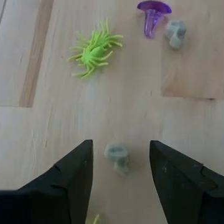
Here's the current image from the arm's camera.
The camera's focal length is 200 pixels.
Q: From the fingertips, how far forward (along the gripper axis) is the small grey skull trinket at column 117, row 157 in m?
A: Counting only the direction the gripper points, the small grey skull trinket at column 117, row 157 is ahead of the jaw tips by 0.010 m.
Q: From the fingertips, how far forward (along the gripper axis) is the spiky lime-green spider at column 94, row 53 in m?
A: Counting only the direction the gripper points, the spiky lime-green spider at column 94, row 53 is ahead of the jaw tips by 0.047 m.
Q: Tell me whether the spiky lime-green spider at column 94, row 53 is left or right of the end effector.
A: To line up with the spiky lime-green spider at column 94, row 53, the gripper must shift left.
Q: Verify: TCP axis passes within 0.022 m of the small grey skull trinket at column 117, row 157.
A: Yes
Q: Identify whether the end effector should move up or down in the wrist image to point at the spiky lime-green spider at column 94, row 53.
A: In the wrist camera frame, the gripper points at the spiky lime-green spider at column 94, row 53 by going up.
